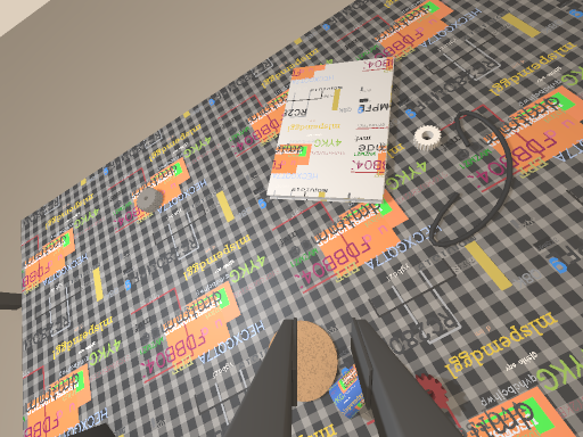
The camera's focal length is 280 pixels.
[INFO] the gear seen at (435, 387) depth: 10.7 inches
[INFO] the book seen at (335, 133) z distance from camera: 16.3 inches
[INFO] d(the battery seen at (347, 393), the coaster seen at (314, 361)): 2.2 inches
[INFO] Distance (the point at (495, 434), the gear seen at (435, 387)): 2.6 inches
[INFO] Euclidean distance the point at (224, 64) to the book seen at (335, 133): 71.1 inches
